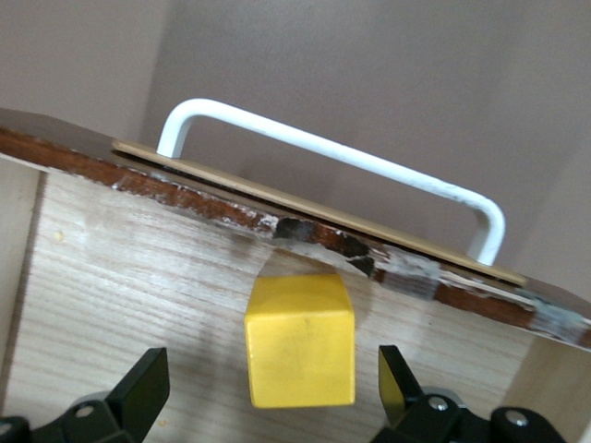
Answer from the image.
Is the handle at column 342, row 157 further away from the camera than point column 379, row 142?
no
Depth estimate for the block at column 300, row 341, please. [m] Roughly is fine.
0.16 meters
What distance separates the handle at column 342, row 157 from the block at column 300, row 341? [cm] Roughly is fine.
8 centimeters
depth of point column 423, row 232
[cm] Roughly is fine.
32 centimeters
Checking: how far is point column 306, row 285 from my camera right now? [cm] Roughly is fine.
19 centimeters
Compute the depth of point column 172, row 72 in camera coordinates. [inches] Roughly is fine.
11 inches
